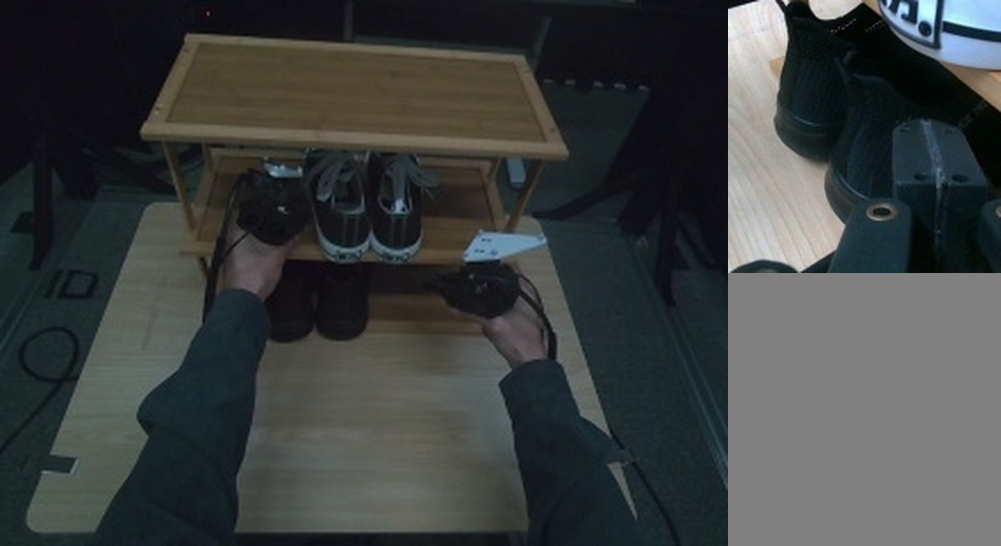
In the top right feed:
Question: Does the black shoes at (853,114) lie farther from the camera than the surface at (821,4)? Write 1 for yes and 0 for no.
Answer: 0

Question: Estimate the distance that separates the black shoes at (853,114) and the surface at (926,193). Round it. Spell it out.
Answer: fifteen centimetres

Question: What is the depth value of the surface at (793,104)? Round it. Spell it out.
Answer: thirty centimetres

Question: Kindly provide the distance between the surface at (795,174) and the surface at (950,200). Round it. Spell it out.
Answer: twenty-six centimetres

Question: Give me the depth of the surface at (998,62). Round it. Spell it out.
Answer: ten centimetres

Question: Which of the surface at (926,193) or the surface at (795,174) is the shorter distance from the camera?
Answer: the surface at (926,193)

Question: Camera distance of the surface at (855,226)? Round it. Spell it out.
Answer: seven centimetres

